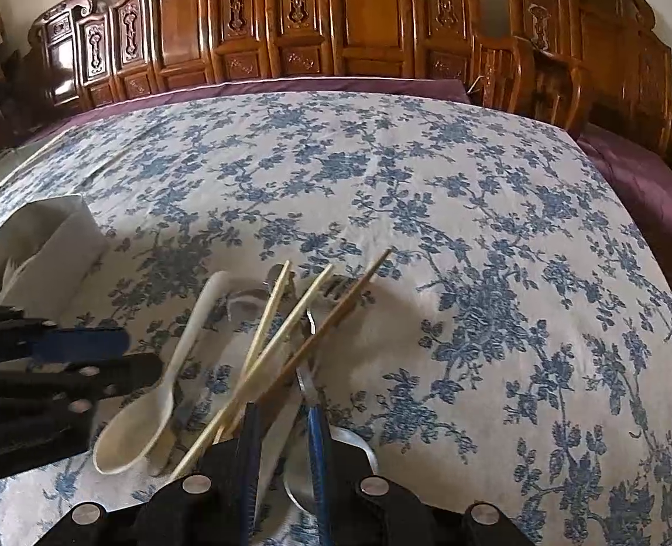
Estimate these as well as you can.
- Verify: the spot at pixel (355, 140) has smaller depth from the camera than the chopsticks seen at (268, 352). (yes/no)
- no
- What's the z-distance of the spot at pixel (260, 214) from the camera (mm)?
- 304mm
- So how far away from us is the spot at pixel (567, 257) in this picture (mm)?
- 265mm
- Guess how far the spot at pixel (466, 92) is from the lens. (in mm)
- 940mm
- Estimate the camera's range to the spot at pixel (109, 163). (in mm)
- 432mm
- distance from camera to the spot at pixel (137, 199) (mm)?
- 344mm
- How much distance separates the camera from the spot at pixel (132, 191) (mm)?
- 360mm
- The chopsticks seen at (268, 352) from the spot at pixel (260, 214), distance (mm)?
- 149mm
